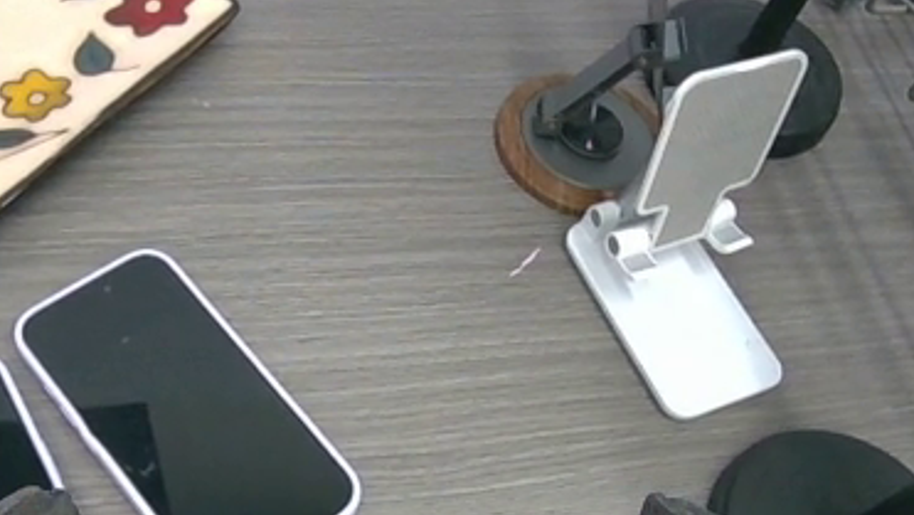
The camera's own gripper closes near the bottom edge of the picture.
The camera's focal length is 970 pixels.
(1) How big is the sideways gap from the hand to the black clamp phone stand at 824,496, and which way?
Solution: Right 19.3 cm.
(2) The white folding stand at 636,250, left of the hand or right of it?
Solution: Right.
